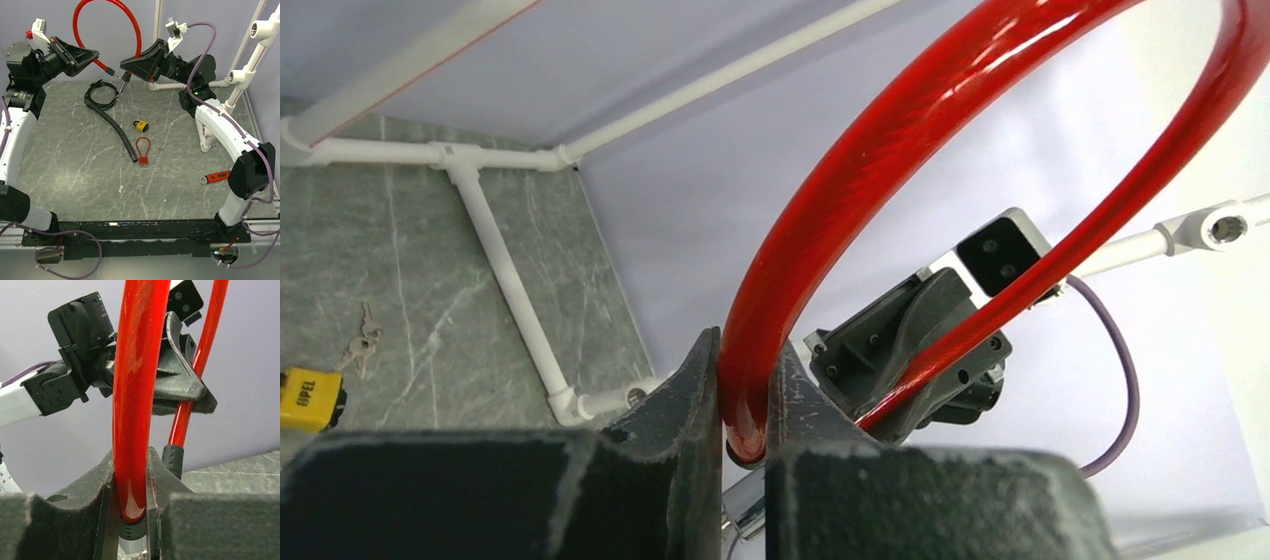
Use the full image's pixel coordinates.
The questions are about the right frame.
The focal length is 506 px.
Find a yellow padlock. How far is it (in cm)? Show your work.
Position in the image: (309, 398)
Edges: (308, 432), (314, 370)
Size in the image = sqrt((314 - 308)**2 + (432 - 370)**2) = 62 px
True size ~ 5.0 cm
Depth = focal length * true size / size in the image = 506 * 5.0 / 62 = 40.8 cm
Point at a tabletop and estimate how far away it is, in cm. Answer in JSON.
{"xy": [432, 292], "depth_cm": 56.7}
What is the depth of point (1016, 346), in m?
0.816
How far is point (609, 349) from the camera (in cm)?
82.1
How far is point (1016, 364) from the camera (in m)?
0.818
